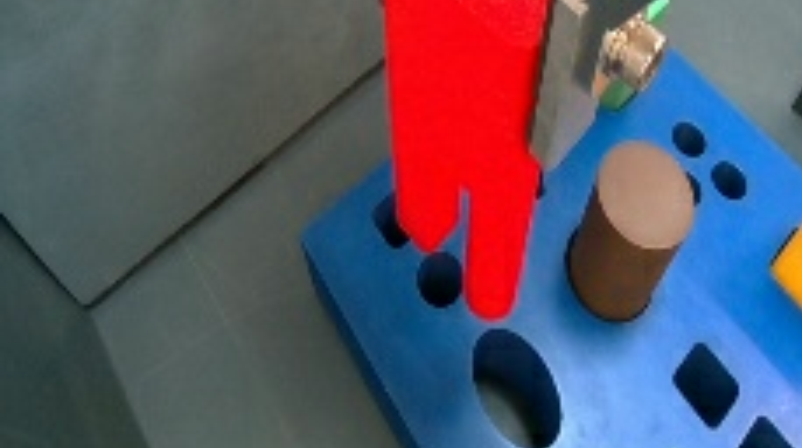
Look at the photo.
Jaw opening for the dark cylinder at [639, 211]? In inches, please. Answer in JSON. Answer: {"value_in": 1.4}
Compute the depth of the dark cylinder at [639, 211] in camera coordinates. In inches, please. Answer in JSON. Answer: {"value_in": 8.8}
